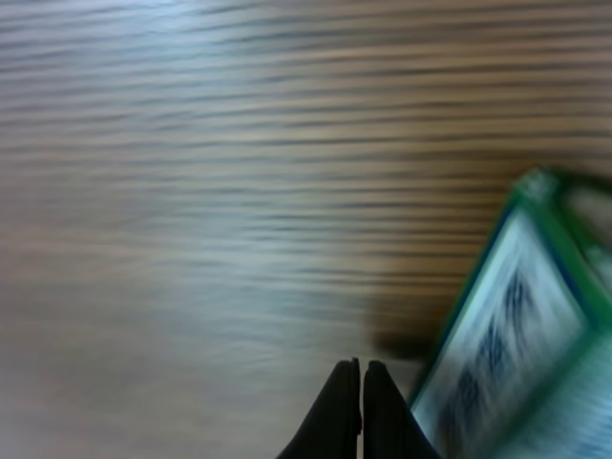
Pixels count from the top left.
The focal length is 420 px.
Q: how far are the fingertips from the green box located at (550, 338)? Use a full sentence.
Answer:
From the end effector fingertips to the green box located at (550, 338) it is 4.5 cm.
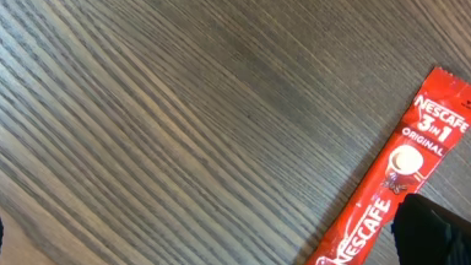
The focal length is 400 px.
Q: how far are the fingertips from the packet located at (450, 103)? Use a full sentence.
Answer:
From the end effector fingertips to the packet located at (450, 103) it is 18.4 cm.
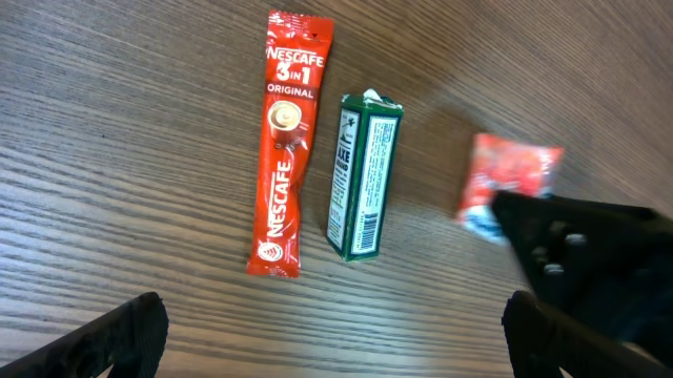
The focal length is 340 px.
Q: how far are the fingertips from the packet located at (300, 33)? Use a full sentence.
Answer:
From the end effector fingertips to the packet located at (300, 33) it is 14.6 cm.
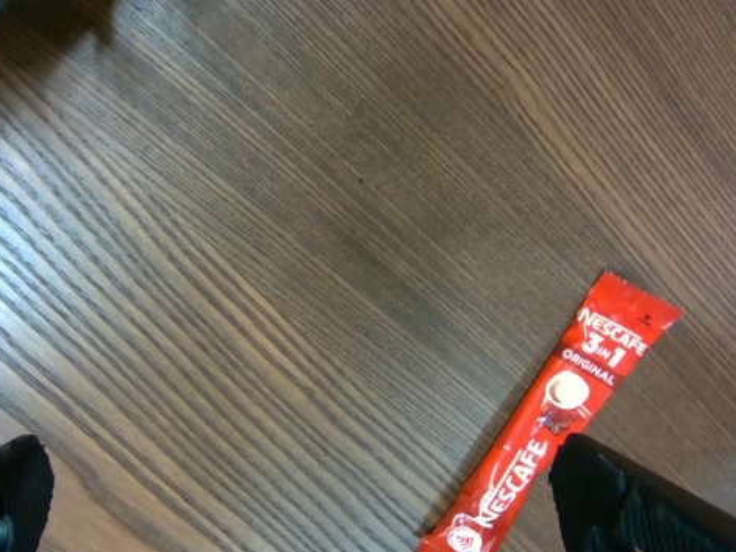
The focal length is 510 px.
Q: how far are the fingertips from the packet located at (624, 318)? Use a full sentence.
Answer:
From the end effector fingertips to the packet located at (624, 318) it is 18.4 cm.
